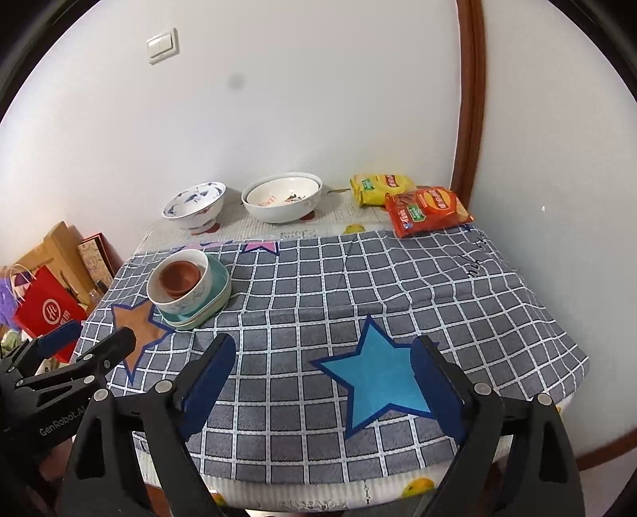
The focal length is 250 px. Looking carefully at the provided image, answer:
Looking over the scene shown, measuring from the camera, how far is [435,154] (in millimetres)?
631

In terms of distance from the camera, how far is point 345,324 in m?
0.352

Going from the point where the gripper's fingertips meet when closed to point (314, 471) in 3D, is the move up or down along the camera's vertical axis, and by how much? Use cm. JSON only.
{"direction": "down", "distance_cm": 18.7}

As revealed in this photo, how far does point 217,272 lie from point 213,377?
32.9 cm

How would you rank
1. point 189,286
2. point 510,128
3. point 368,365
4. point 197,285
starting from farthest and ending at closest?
point 510,128, point 189,286, point 197,285, point 368,365

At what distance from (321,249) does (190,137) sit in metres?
0.487

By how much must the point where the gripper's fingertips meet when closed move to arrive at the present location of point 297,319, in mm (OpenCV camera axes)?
(-40, 35, 229)

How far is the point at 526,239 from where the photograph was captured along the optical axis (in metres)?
0.449

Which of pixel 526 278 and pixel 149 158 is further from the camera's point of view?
pixel 149 158

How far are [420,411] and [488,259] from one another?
0.326 m

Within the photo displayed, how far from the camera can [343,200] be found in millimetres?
626

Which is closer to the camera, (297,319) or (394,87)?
(297,319)

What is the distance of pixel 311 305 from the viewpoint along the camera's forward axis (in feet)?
1.256

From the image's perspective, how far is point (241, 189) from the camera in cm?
65.2

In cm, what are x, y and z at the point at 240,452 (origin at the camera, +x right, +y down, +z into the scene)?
(-10.0, 21.7, 22.0)

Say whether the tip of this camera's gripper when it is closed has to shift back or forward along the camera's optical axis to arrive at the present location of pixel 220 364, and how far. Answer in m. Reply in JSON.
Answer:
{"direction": "back", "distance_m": 0.033}

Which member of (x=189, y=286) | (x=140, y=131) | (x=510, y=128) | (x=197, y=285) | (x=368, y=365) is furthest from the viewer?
(x=140, y=131)

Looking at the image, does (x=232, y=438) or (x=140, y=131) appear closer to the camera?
(x=232, y=438)

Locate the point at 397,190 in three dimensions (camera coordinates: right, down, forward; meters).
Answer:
(0.184, -0.203, 0.576)

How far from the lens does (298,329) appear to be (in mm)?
350

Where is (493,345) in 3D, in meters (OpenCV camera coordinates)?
(0.255, 0.112, 0.292)

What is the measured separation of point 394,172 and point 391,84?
268 millimetres

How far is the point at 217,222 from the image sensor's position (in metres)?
0.602

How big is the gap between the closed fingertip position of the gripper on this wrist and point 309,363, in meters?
0.202

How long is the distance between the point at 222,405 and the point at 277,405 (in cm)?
7.5

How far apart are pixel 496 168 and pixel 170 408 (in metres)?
0.757

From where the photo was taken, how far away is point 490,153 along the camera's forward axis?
1.665ft
